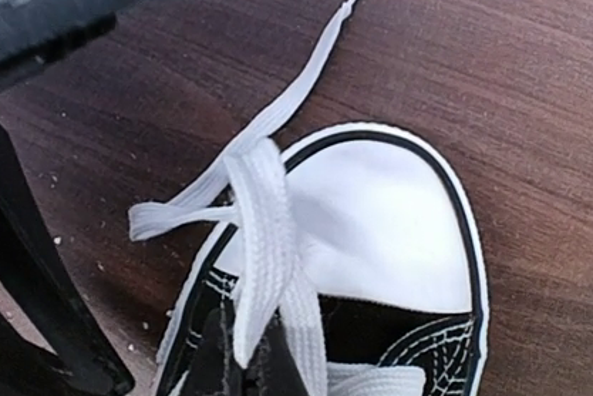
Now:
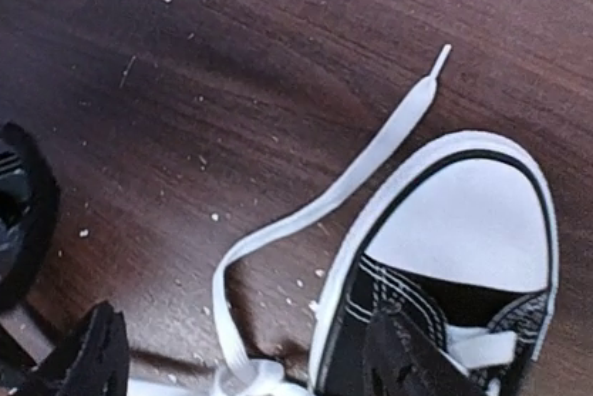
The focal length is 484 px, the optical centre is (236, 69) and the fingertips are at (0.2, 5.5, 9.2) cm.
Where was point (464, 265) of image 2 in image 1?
[347, 270]
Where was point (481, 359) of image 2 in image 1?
out of view
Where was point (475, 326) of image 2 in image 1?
[362, 363]
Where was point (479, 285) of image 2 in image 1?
[367, 300]
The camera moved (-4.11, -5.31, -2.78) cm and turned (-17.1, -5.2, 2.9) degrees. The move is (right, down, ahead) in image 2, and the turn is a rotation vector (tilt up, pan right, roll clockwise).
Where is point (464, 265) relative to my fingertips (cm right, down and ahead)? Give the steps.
Same point in image 1: (347, 270)
Lens distortion: too large to triangulate
Depth ~ 14.4 cm
Right of the camera ~ 7.8 cm
Down from the camera ~ 6.7 cm
From the fingertips = (right, down, depth) - fingertips = (7.8, 6.7, 14.4) - (0.2, 5.5, 9.2) = (7.6, 1.2, 5.2) cm
Between the fingers? no
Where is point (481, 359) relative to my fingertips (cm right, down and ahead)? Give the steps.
Same point in image 1: out of view, so can't triangulate
Depth ~ 12.8 cm
Right of the camera ~ 8.3 cm
Down from the camera ~ 9.8 cm
From the fingertips = (right, down, depth) - fingertips = (8.3, 9.8, 12.8) - (0.2, 5.5, 9.2) = (8.1, 4.3, 3.6) cm
Between the fingers? no
